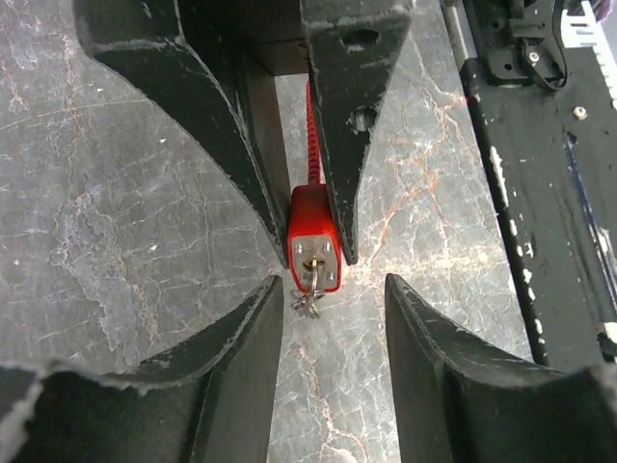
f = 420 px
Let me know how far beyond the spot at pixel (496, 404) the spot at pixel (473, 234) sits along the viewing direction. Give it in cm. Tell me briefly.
22.8 cm farther.
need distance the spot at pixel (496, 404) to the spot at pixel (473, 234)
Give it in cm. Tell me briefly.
approx 24.5 cm
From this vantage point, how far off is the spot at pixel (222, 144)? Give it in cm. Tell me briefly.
12.1 cm from the camera.
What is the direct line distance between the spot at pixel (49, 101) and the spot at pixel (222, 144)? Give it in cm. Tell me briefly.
I'd say 22.4 cm.
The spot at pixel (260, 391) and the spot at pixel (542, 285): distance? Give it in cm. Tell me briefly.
I get 23.0 cm.
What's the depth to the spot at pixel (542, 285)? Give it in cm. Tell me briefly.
Close to 26.3 cm.
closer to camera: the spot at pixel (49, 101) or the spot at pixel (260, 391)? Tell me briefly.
Closer: the spot at pixel (260, 391)
